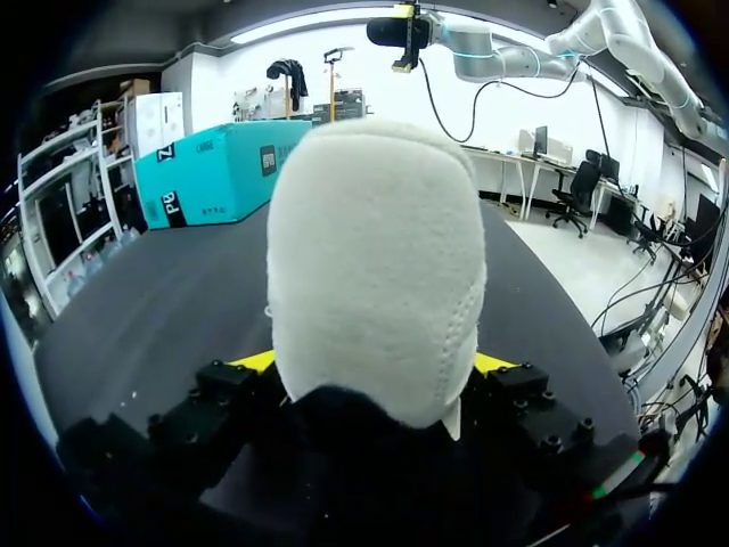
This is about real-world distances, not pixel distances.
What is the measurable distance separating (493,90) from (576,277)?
2461 mm

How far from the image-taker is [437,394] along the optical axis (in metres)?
0.06

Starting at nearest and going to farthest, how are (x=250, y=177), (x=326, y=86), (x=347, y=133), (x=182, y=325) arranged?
(x=347, y=133)
(x=182, y=325)
(x=250, y=177)
(x=326, y=86)

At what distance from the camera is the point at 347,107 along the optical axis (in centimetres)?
223.7

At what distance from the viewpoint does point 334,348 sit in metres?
0.06

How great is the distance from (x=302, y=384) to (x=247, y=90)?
3877 mm

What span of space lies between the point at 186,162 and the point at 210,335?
308mm

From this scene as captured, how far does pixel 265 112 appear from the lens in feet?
8.15

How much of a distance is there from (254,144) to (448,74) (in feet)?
9.95

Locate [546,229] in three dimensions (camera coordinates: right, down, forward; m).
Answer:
(2.026, -0.422, 2.249)

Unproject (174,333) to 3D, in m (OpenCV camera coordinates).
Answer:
(-0.159, 0.055, 0.138)

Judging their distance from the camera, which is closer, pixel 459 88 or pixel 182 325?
pixel 182 325

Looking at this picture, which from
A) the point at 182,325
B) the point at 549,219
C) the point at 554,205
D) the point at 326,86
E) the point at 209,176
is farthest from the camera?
the point at 554,205

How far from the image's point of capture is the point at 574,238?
6.835 ft

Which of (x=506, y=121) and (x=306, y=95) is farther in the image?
(x=506, y=121)

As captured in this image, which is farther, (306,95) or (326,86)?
(326,86)

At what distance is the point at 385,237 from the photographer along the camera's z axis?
0.162 ft

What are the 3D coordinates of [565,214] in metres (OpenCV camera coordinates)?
(2.626, -0.694, 2.433)

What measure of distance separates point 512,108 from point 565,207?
157.4 centimetres

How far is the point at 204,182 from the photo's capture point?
291mm

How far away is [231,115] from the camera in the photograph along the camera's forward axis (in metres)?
2.58

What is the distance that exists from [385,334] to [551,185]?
12.771ft

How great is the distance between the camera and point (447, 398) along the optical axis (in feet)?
0.20
